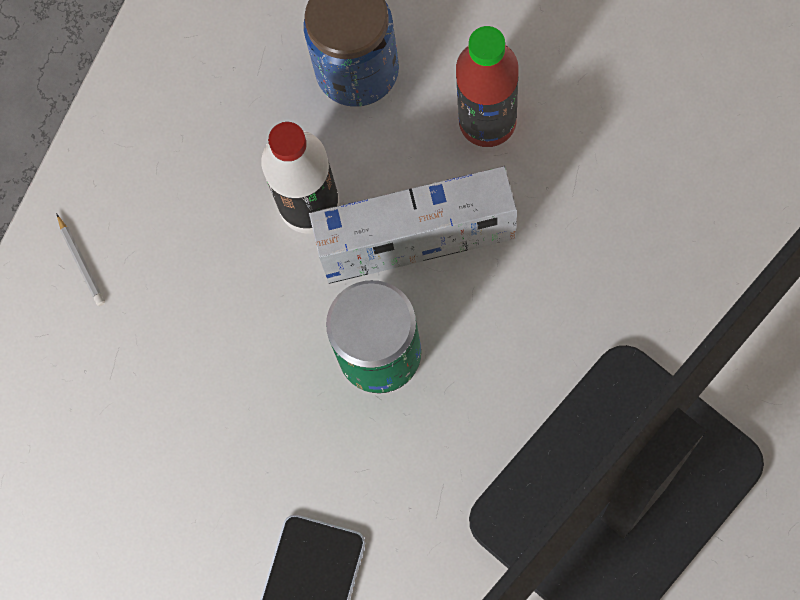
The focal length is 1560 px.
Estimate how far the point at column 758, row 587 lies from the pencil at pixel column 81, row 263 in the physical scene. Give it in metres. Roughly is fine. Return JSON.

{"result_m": 0.7}

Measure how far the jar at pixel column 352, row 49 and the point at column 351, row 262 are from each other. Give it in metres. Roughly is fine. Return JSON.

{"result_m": 0.2}

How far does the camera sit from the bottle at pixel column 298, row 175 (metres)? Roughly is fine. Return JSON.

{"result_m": 1.3}

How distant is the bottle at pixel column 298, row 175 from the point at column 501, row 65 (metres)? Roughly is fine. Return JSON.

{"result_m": 0.2}

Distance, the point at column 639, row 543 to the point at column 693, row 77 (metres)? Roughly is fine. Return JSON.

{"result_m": 0.4}

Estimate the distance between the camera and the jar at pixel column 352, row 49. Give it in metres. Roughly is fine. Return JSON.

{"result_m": 1.3}

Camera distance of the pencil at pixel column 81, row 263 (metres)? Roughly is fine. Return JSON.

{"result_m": 1.4}

